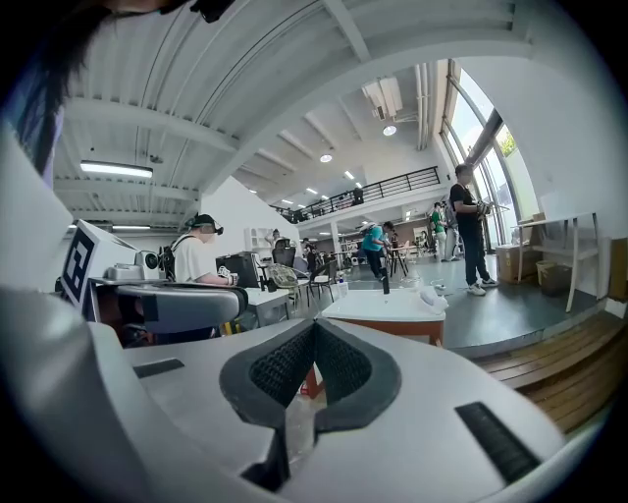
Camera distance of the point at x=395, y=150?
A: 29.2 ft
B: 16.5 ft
B
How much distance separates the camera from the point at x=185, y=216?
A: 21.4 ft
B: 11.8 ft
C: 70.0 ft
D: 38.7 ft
B
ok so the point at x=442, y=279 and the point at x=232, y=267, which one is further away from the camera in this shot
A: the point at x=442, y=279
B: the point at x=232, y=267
B
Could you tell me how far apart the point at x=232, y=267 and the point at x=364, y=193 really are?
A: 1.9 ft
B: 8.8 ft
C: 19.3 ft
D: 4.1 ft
C
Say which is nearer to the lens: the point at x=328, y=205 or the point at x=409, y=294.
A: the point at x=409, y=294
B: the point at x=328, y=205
A
